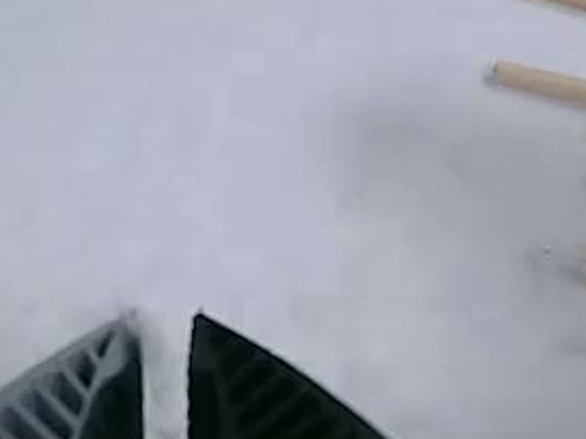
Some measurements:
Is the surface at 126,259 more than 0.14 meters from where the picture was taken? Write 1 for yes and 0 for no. 1
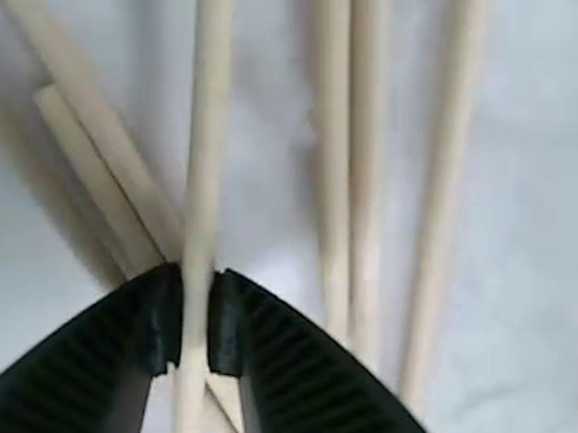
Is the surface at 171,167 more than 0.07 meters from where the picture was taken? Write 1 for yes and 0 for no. 1
